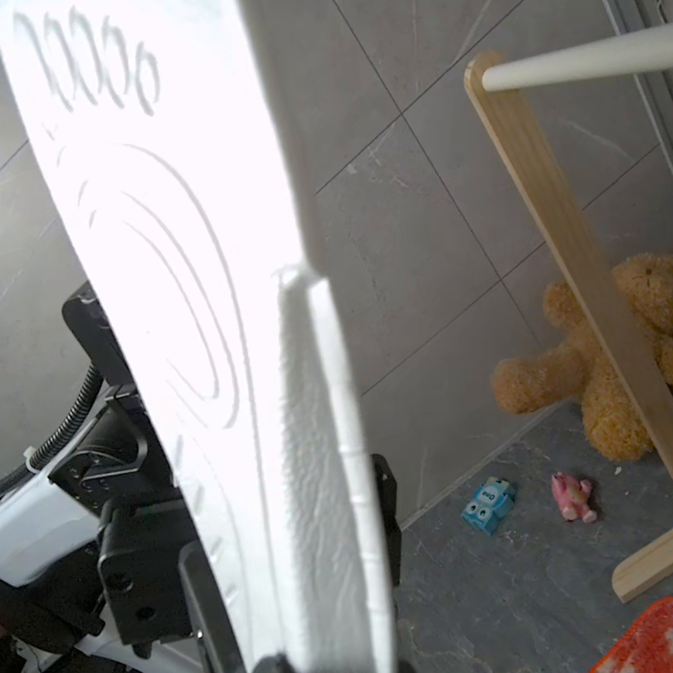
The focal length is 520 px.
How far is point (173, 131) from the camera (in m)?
0.076
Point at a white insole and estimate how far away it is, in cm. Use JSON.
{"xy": [189, 244], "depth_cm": 8.5}
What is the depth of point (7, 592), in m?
0.302
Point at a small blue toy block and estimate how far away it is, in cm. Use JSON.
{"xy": [490, 503], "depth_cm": 69.7}
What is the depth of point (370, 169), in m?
0.664
